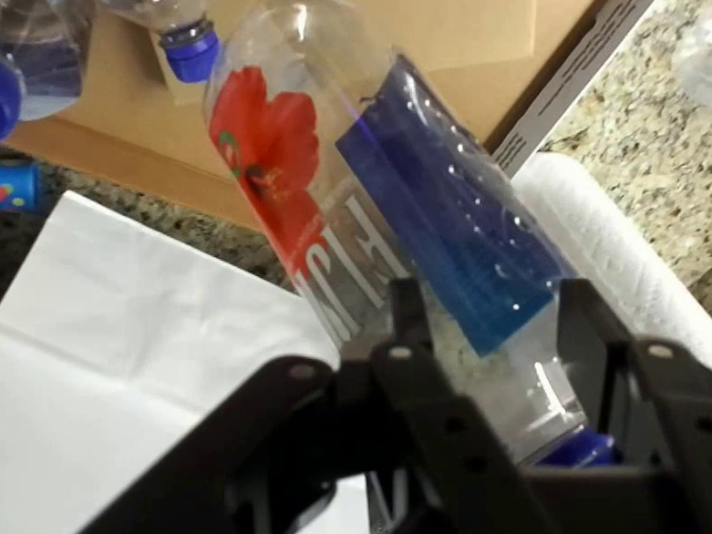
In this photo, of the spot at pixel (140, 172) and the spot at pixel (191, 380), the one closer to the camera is the spot at pixel (191, 380).
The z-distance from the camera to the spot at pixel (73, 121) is 17.6 in.
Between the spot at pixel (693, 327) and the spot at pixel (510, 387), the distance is 11.9 in.
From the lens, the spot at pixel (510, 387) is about 6.5 in away.
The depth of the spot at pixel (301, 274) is 7.5 in.
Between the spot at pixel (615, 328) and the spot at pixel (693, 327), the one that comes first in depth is the spot at pixel (615, 328).
